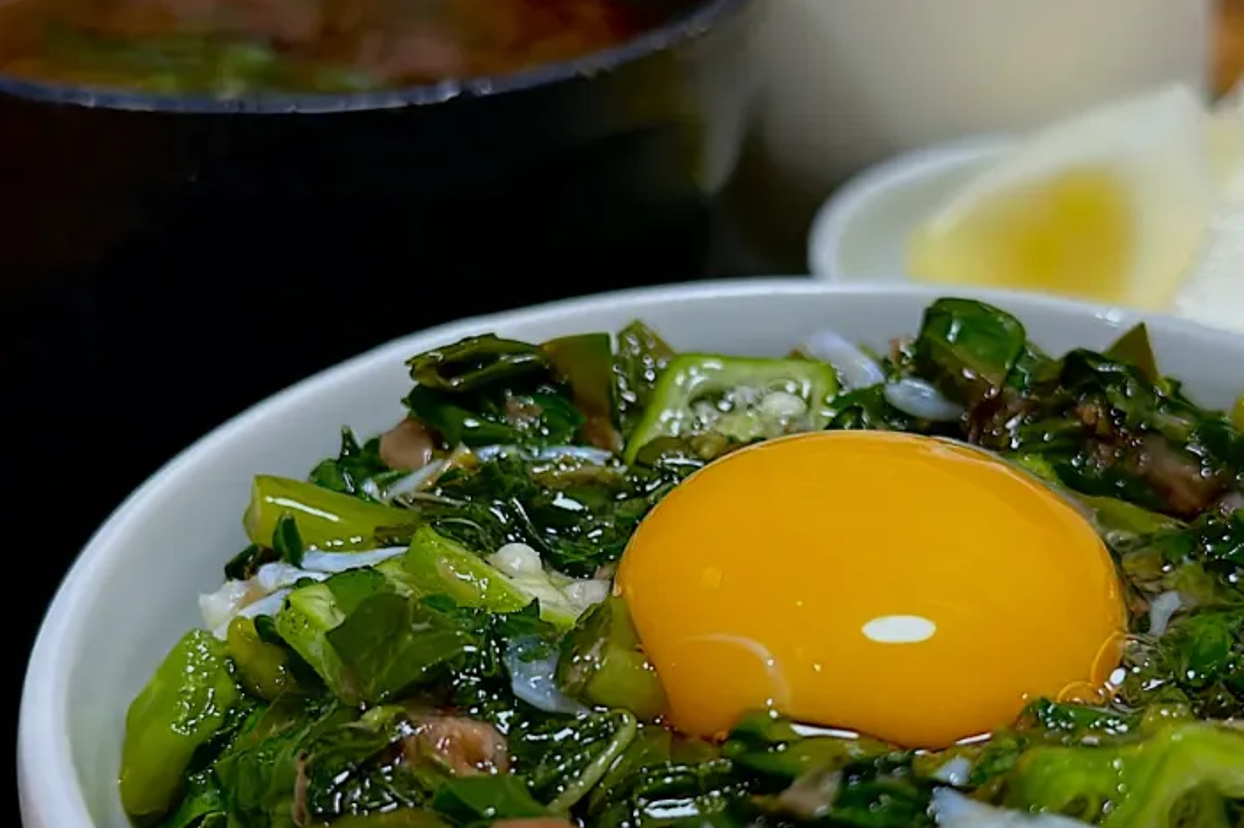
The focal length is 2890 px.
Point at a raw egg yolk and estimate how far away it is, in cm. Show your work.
Pixel: (869, 591)
Edges: (618, 581), (1121, 598)
Apparent size = √((1121 − 618)² + (598 − 581)²) = 503 px
Real size ≈ 4.0 cm
Distance = focal length × real size ÷ apparent size = 2890 × 4.0 ÷ 503 = 23.0 cm
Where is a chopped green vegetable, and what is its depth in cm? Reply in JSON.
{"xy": [1236, 800], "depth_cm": 21.2}
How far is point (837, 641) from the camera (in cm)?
22.4
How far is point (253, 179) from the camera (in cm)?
29.0
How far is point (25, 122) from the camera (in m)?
0.290
